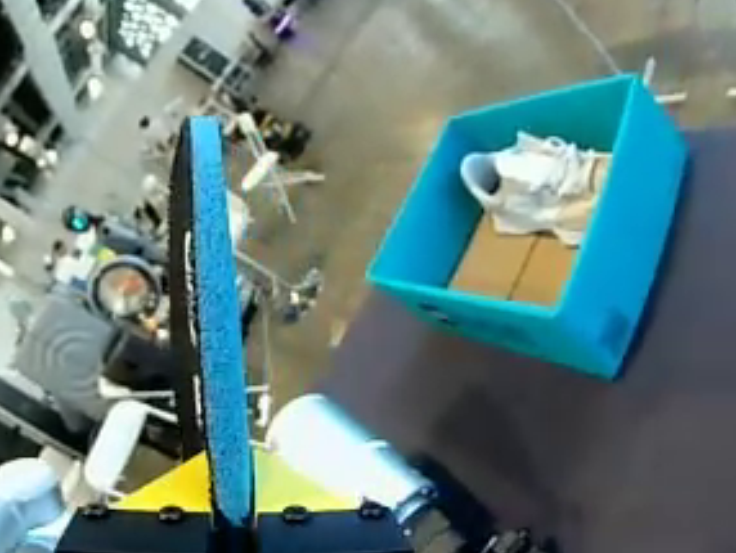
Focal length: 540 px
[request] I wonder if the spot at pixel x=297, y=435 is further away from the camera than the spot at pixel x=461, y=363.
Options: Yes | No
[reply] No
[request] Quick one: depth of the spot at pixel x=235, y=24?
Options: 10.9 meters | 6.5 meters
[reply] 6.5 meters
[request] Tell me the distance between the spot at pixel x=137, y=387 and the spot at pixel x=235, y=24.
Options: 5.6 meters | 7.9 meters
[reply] 5.6 meters
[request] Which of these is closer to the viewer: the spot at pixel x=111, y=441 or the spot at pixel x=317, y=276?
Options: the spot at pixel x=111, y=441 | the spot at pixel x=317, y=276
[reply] the spot at pixel x=111, y=441
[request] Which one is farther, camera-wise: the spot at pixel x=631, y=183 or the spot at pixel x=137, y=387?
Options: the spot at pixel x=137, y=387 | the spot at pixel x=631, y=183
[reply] the spot at pixel x=137, y=387
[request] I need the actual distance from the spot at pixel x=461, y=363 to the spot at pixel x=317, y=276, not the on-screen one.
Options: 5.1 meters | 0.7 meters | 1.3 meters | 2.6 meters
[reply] 2.6 meters
